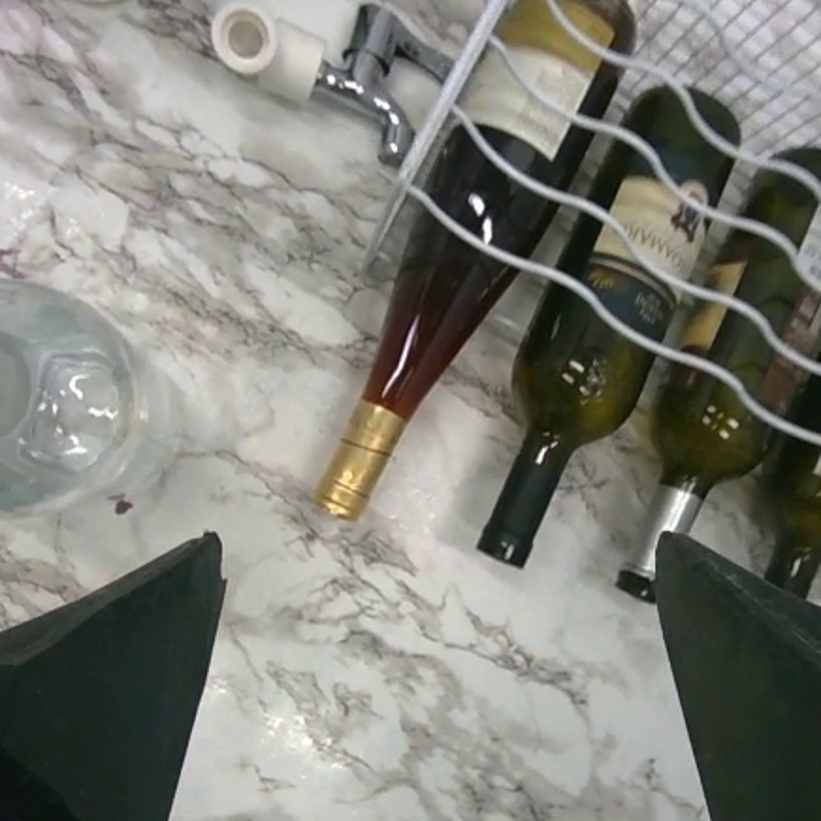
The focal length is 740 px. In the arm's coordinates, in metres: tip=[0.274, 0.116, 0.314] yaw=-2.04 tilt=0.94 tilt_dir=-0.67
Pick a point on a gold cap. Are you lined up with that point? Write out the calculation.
Gold cap: at (349, 481)
Going straight down, the gripper lands at: (325, 516)
Error right in the image ≈ 0.009 m
Error up in the image ≈ 0.020 m
Image right, in the arm's axes = (cos(yaw), sin(yaw)) = (cos(-2.04), sin(-2.04)) = (-0.452, -0.892)
Image up, in the arm's axes = (-sin(yaw), cos(yaw)) = (0.892, -0.452)
Move = error right · image right + error up · image up = 0.009 · (-0.452, -0.892) + 0.020 · (0.892, -0.452) = (0.014, -0.017) m
New position = tip + move = (0.274, 0.116) + (0.014, -0.017) = (0.288, 0.099) m
Length of the move = √(0.014² + (-0.017)²) = 0.022 m
Lined up (within 0.02 m)? 0.022 ≥ 0.02, so no
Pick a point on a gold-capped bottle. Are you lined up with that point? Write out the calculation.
Gold-capped bottle: at (449, 283)
Going straight down, the gripper lands at: (325, 516)
Error right in the image ≈ 0.060 m
Error up in the image ≈ 0.125 m
Image right, in the arm's axes = (cos(yaw), sin(yaw)) = (cos(-2.04), sin(-2.04)) = (-0.452, -0.892)
Image up, in the arm's axes = (-sin(yaw), cos(yaw)) = (0.892, -0.452)
Move = error right · image right + error up · image up = 0.060 · (-0.452, -0.892) + 0.125 · (0.892, -0.452) = (0.084, -0.110) m
New position = tip + move = (0.274, 0.116) + (0.084, -0.110) = (0.358, 0.006) m
Length of the move = √(0.084² + (-0.110)²) = 0.138 m
Lined up (within 0.02 m)? 0.138 ≥ 0.02, so no
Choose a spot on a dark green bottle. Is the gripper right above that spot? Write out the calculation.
Dark green bottle: at (579, 375)
Going straight down, the gripper lands at: (325, 516)
Error right in the image ≈ 0.131 m
Error up in the image ≈ 0.075 m
Image right, in the arm's axes = (cos(yaw), sin(yaw)) = (cos(-2.04), sin(-2.04)) = (-0.452, -0.892)
Image up, in the arm's axes = (-sin(yaw), cos(yaw)) = (0.892, -0.452)
Move = error right · image right + error up · image up = 0.131 · (-0.452, -0.892) + 0.075 · (0.892, -0.452) = (0.008, -0.151) m
New position = tip + move = (0.274, 0.116) + (0.008, -0.151) = (0.282, -0.035) m
Length of the move = √(0.008² + (-0.151)²) = 0.151 m
Lined up (within 0.02 m)? 0.151 ≥ 0.02, so no
